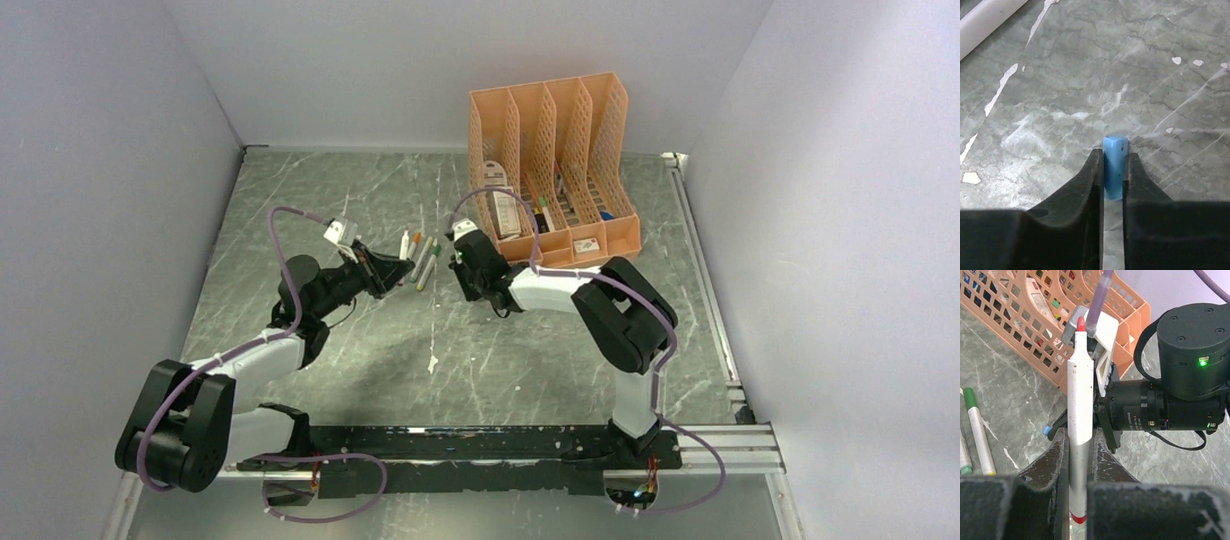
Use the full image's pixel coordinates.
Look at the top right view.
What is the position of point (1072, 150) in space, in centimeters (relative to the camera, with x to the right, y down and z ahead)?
(-1.1, 0.8, 15.6)

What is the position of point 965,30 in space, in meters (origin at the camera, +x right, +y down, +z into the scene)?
(-0.060, -0.049, 0.144)

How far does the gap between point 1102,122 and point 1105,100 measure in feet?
0.038

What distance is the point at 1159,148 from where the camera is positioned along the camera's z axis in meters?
0.151

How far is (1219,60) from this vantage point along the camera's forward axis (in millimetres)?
142

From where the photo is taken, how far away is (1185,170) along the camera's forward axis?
0.151 m

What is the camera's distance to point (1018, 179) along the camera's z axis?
16.1cm

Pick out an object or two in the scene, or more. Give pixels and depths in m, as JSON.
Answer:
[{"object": "blue cap", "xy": [1114, 149], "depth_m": 0.141}]

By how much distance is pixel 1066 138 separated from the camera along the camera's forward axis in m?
0.156

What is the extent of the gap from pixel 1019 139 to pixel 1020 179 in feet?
0.070

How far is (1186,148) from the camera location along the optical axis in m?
0.150

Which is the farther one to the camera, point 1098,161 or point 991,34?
point 991,34

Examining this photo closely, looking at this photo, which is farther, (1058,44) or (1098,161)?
(1058,44)

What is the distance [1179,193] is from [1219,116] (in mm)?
45

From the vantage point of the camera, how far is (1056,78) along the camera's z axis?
0.500 feet

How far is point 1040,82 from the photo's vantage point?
153 millimetres
